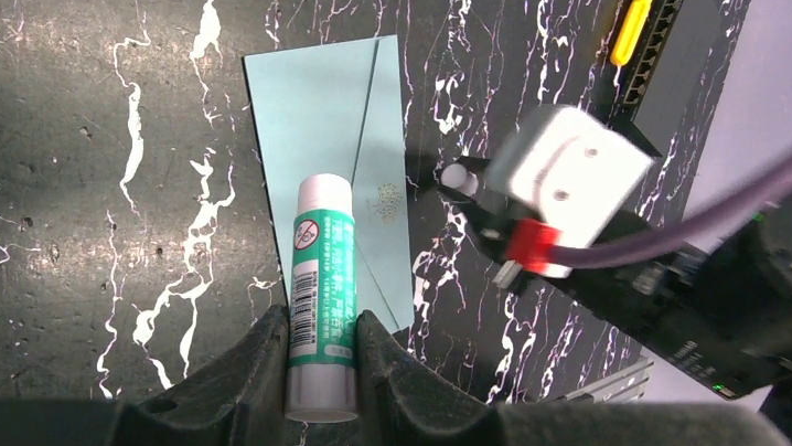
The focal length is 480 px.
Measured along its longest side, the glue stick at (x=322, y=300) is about 74 mm.
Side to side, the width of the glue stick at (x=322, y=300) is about 18 mm.
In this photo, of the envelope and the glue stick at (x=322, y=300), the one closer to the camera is the glue stick.
